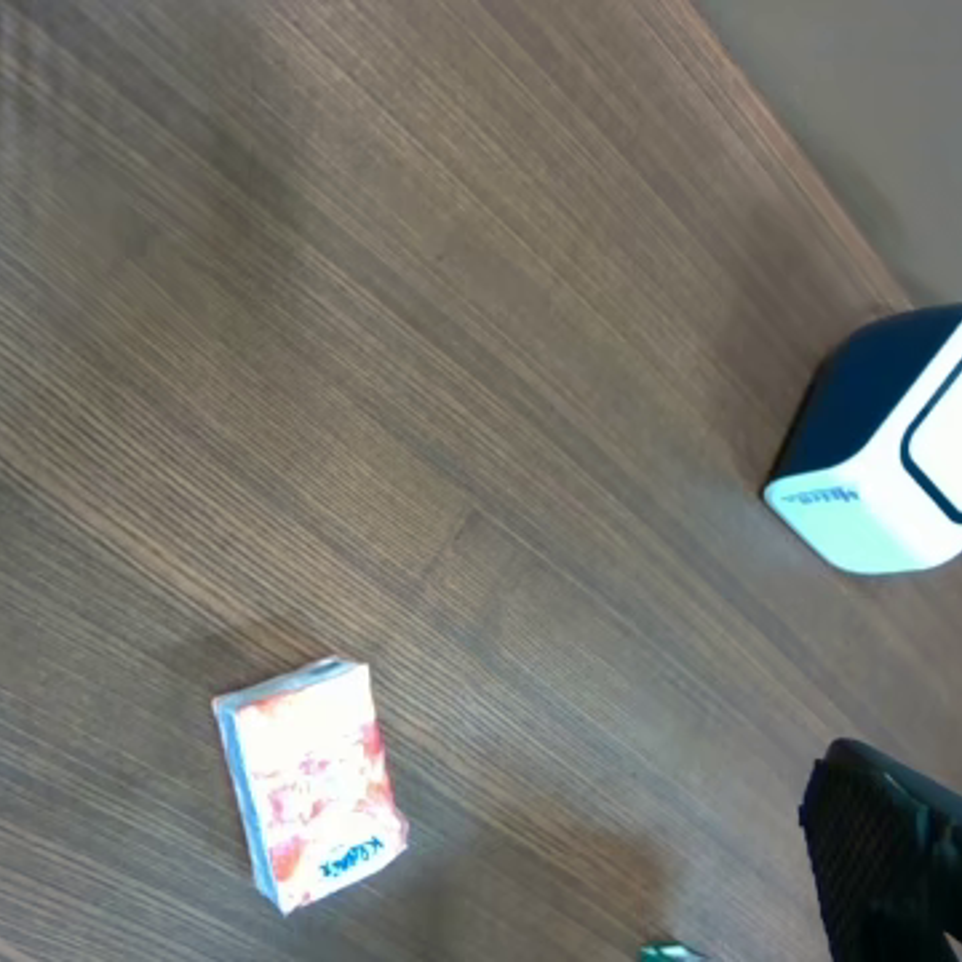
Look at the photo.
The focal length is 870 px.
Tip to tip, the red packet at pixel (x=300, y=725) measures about 7.5 cm.
